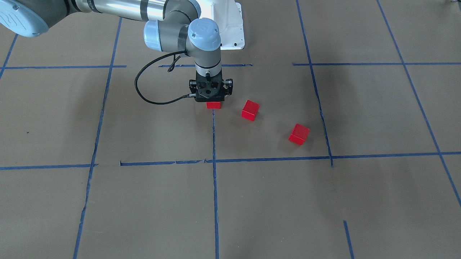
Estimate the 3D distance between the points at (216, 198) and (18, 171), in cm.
63.3
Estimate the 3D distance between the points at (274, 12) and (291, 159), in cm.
70.1
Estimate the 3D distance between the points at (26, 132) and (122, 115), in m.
0.315
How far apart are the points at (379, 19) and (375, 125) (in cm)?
56.0
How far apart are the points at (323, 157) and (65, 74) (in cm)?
100.8
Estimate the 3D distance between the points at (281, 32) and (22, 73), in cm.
103.5
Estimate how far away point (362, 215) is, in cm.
78.2
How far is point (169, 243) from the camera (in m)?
0.726
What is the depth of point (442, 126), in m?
0.925
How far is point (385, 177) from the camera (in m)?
0.840
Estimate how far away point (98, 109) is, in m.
0.891
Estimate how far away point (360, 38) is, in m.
1.086
